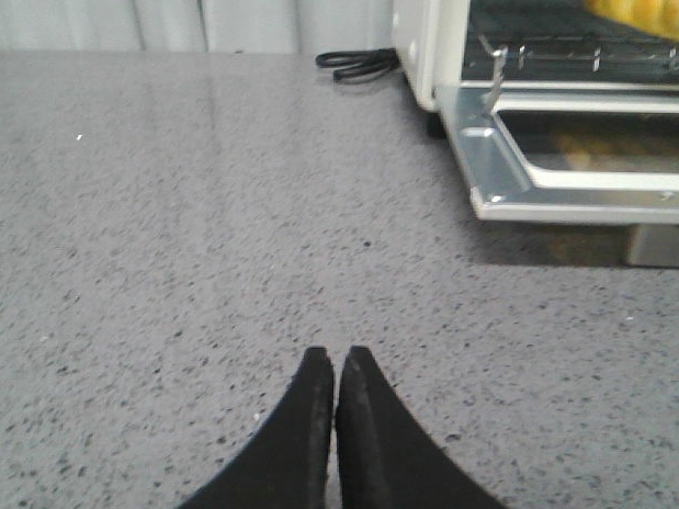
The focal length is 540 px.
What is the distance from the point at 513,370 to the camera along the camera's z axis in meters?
0.204

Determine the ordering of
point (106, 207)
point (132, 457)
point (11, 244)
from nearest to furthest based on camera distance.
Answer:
point (132, 457), point (11, 244), point (106, 207)

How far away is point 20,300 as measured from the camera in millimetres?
236

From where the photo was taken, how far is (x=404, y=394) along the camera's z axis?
194 mm

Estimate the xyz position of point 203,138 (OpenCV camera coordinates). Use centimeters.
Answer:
(-10.0, -8.5, 39.3)

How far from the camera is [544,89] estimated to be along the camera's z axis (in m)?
0.358

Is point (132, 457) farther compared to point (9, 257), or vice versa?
point (9, 257)

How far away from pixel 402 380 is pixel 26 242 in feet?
0.658

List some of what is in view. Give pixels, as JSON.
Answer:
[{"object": "black cable", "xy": [357, 65]}, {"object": "oven door", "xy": [577, 167]}]

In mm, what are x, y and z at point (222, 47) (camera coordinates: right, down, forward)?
(-135, -237, 614)

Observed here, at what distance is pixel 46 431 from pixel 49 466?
1.5 centimetres

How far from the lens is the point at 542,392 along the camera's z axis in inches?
7.68

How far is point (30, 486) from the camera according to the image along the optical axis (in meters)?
0.163

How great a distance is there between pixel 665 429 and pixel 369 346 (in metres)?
0.103

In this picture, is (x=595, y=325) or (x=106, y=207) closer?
(x=595, y=325)

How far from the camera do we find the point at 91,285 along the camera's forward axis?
0.801 feet

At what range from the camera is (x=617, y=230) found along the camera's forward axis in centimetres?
26.8

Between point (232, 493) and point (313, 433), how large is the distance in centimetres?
1.7
